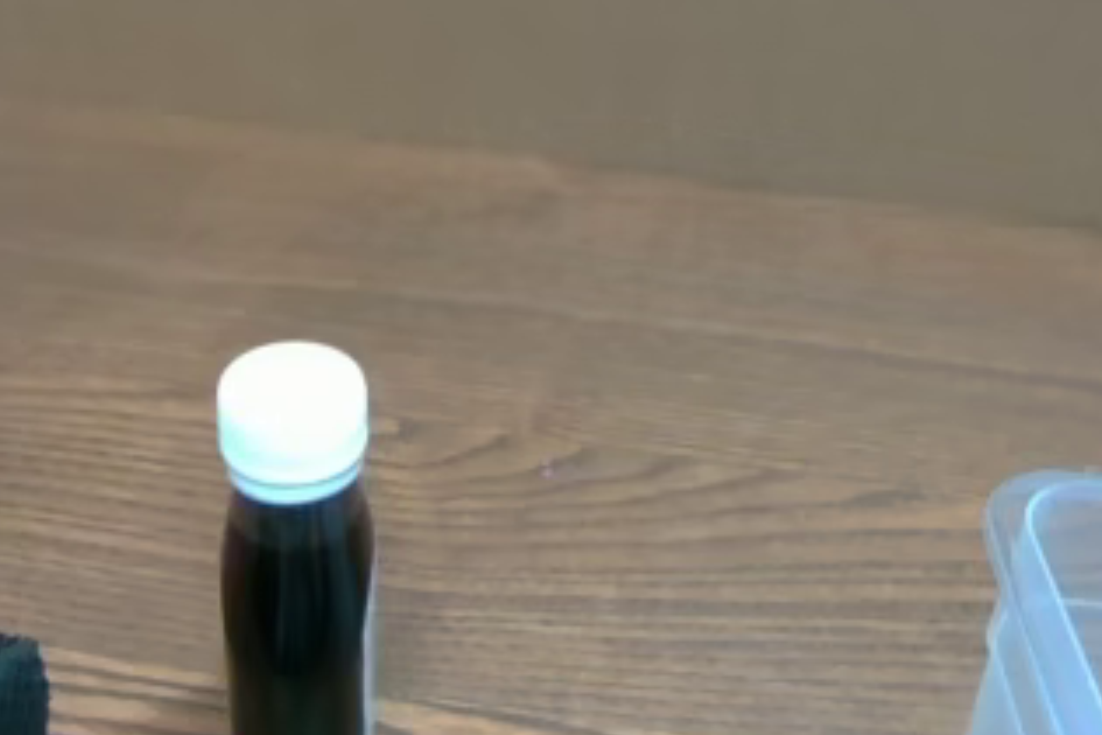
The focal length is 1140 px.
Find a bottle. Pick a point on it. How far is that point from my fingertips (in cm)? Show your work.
Where the fingertips would meet: pixel (574, 703), depth ≈ 9.5 cm
Bottle: pixel (288, 390), depth ≈ 22.9 cm
Forward = object depth - fingertip depth = 22.9 - 9.5 = 13.4 cm
Right of the fingertips ≈ -5.9 cm
Down from the fingertips ≈ -1.6 cm
Straight-line distance = sqrt(forward^2 + right^2 + down^2) = sqrt(13.4^2 + (-5.9)^2 + (-1.6)^2) = 14.7 cm
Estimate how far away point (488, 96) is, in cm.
60.4
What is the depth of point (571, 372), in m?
0.445
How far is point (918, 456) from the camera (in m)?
0.417
